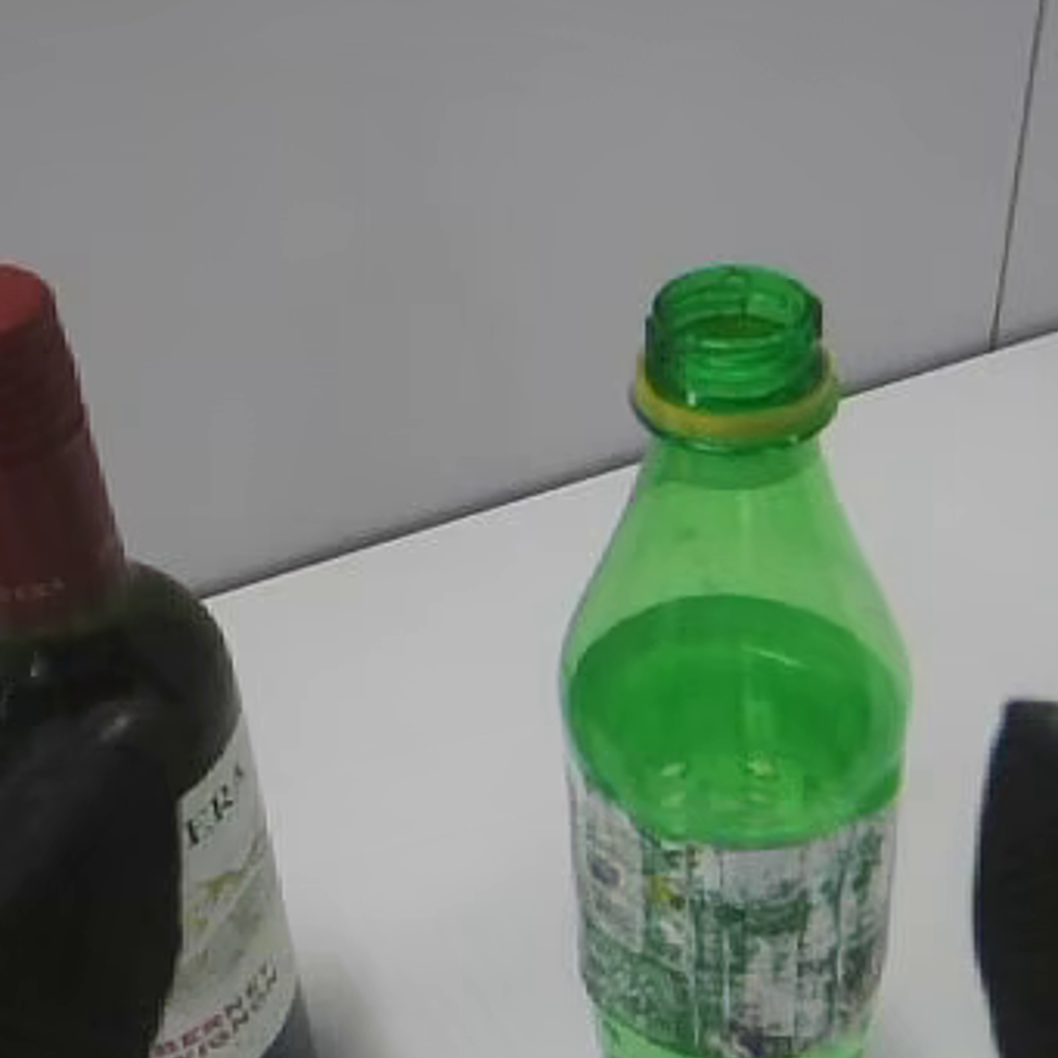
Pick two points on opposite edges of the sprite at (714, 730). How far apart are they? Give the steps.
Real span: about 5.8 cm
Edges: (566, 730), (904, 730)
Span in pixels = 904 - 566 = 338 px
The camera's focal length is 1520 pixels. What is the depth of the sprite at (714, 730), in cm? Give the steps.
Distance = focal length * real span / span in pixels = 1520 * 5.8 / 338 = 26.1 cm
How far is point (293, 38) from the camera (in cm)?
46.9
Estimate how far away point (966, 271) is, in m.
0.651
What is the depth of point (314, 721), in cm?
47.3
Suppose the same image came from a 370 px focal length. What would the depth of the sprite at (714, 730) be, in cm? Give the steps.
Distance = focal length * real span / span in pixels = 370 * 5.8 / 338 = 6.3 cm
